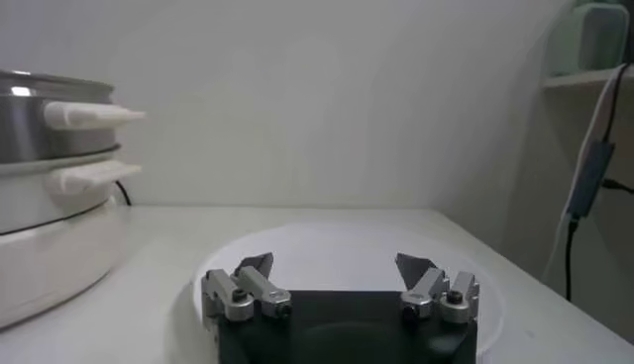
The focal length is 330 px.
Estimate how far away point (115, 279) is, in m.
0.375
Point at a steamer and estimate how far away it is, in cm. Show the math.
Position in the image: (45, 199)
Endpoints: (72, 78), (72, 296)
Span in the image = 296 - 78 = 218 px
Physical span: about 20.8 cm
Depth = focal length * physical span / span in the image = 330 * 20.8 / 218 = 31.5 cm
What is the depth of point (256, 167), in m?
0.685
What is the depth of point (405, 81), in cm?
67.8
